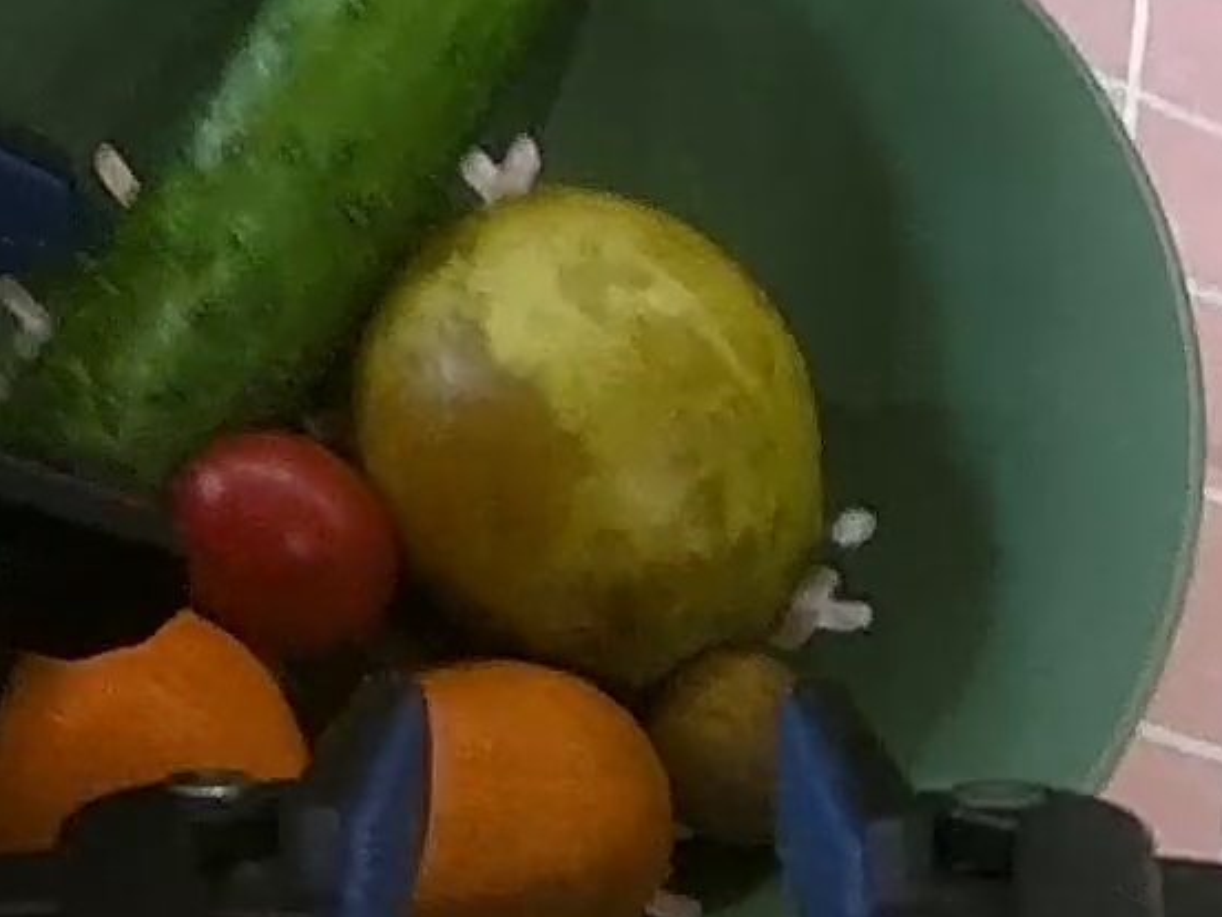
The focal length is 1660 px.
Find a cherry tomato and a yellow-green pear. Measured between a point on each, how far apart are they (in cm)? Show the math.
Cherry tomato: at (291, 534), depth ≈ 19.7 cm
Yellow-green pear: at (594, 435), depth ≈ 19.9 cm
Gap across the image ≈ 3.8 cm
Depth gap = 19.9 − 19.7 = 0.2 cm
Distance = √(gap across the image² + depth gap²) = √(3.8² + 0.2²) = 3.8 cm
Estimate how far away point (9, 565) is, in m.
0.14
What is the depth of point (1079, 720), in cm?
17.4
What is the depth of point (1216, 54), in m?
0.35
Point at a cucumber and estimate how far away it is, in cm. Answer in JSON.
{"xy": [324, 131], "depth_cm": 21.4}
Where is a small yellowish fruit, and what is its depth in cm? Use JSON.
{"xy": [718, 738], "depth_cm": 20.8}
